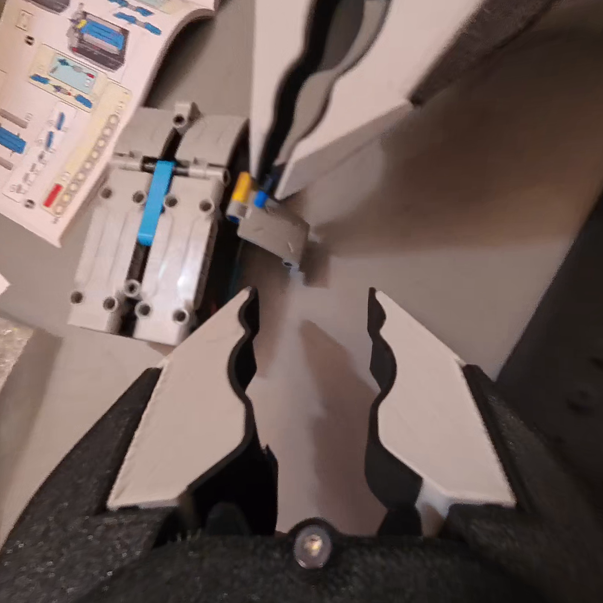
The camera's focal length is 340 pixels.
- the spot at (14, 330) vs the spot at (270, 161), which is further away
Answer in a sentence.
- The spot at (14, 330) lies farther out.
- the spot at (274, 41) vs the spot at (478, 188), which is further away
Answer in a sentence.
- The spot at (478, 188) lies farther out.
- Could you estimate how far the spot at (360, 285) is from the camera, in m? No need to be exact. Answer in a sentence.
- The camera is 0.18 meters from the spot at (360, 285).
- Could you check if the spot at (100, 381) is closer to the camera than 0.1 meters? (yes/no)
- no
